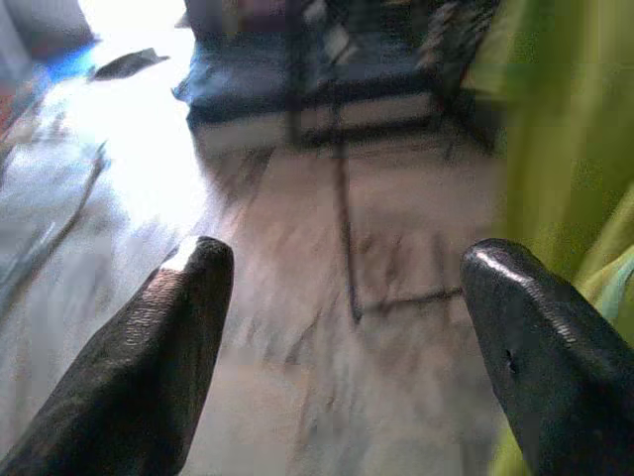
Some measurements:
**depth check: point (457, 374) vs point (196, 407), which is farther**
point (457, 374)

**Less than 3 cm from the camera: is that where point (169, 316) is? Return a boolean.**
false

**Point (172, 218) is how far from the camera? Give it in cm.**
114.0 cm

